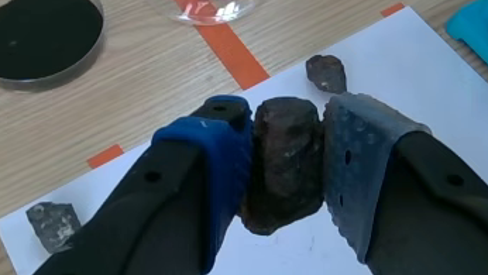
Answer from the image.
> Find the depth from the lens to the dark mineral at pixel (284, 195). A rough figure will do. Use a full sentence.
The depth of the dark mineral at pixel (284, 195) is 5 inches.
